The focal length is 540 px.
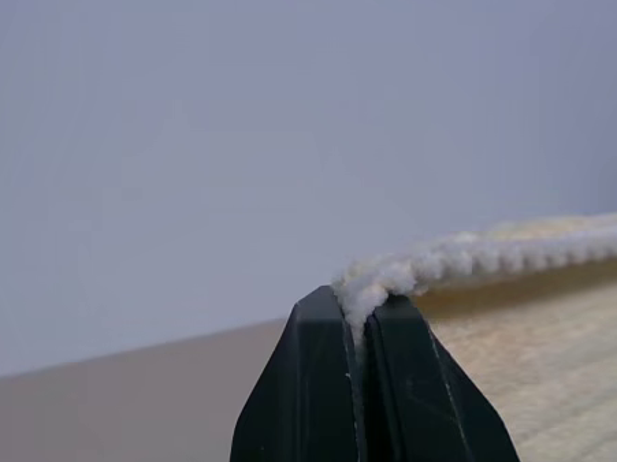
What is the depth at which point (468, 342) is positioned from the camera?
10.5 centimetres

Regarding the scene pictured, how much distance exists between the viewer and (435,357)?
71 mm

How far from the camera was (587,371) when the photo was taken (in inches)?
4.79

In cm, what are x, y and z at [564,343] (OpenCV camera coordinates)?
(5.6, 2.5, 12.0)

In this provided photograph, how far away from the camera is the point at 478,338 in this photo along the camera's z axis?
0.347 feet

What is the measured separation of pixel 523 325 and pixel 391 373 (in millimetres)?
56

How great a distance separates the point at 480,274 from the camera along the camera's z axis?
9.5cm

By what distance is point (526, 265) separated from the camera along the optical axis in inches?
3.98

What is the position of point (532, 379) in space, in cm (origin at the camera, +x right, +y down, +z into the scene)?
(4.7, 3.1, 11.2)

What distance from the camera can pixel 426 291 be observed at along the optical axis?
0.099m

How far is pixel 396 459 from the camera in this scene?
0.059 metres

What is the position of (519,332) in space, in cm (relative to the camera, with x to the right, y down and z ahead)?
(4.3, 2.1, 11.2)

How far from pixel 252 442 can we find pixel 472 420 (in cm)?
2.6

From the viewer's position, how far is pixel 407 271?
0.288 ft
